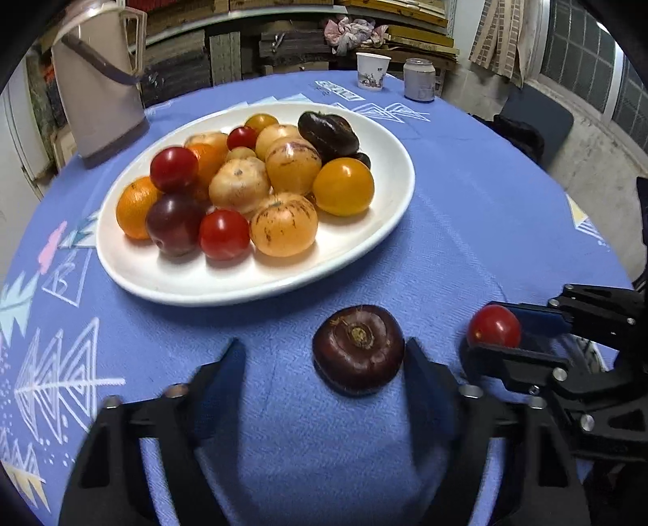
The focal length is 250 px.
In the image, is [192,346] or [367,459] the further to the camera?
[192,346]

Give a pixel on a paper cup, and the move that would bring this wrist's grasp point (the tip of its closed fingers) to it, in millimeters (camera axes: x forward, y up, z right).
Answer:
(372, 71), offset (242, 450, 97)

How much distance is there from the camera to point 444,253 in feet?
0.531

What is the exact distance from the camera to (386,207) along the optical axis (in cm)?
15.4

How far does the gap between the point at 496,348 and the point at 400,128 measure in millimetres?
304

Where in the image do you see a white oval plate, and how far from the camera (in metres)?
(364, 242), 0.116 metres

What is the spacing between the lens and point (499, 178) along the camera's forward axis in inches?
9.14

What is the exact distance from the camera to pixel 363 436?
0.099m

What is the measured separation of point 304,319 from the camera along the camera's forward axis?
133 mm

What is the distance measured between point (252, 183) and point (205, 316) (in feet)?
0.286

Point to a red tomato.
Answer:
(494, 325)

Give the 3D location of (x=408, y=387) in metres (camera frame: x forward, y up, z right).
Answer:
(0.112, -0.056, 0.042)

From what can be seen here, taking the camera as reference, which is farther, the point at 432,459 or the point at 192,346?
the point at 192,346

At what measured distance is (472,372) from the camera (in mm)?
114

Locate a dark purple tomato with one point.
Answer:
(357, 348)

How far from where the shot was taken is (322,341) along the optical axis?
108 millimetres

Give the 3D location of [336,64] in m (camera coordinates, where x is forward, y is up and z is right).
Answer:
(1.034, 1.200, 0.066)

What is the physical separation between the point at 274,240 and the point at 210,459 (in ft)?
0.382

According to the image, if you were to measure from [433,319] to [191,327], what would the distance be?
14.0 cm

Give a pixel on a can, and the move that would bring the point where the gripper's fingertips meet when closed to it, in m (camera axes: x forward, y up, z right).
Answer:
(420,79), offset (0.213, 0.415, 0.185)

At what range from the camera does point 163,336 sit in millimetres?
122

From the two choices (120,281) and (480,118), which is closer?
(120,281)

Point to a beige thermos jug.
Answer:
(98, 81)
